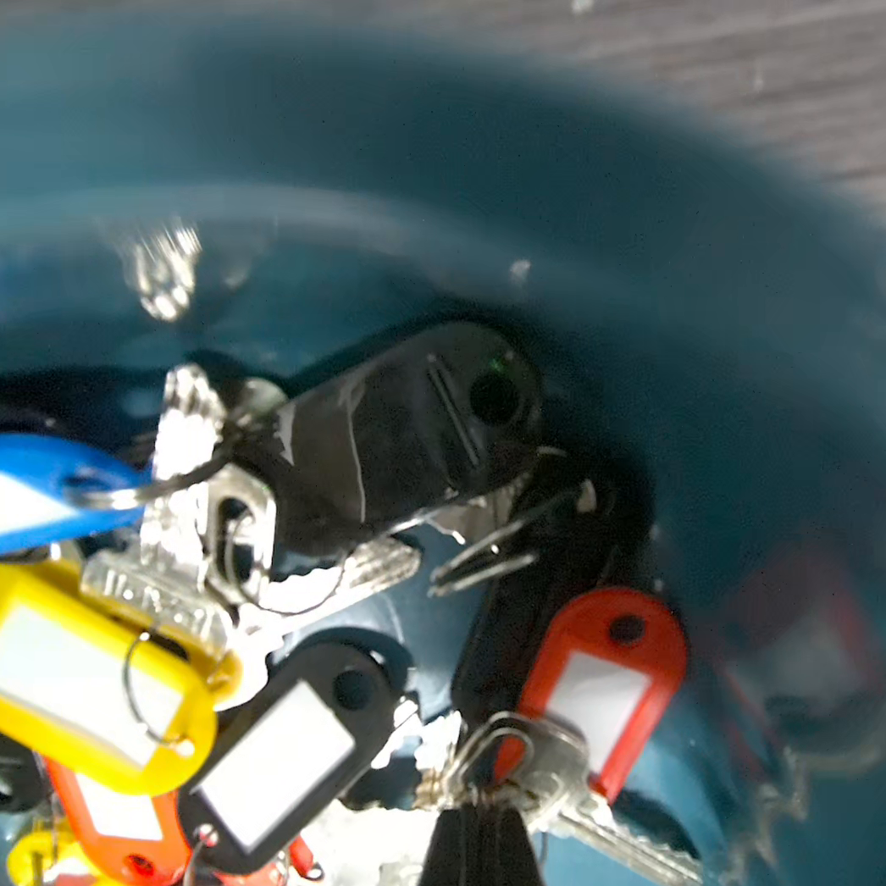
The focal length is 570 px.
After spinning the image half a turn, is the black-fob key at (304, 738) on the right-hand side? Answer: yes
To nest the black-fob key at (304, 738) onto the red tag at (609, 667), which horizontal direction must the black-fob key at (304, 738) move as the camera sees it: right or left? Answer: right
If a robot correctly reported which side of the small yellow-tagged key at (22, 657) the red tag at (609, 667) is on, what did it report, left or right? Answer: right
Swinging the camera right or left would put the small yellow-tagged key at (22, 657) closer to the centre of view. Which is it? Answer: left
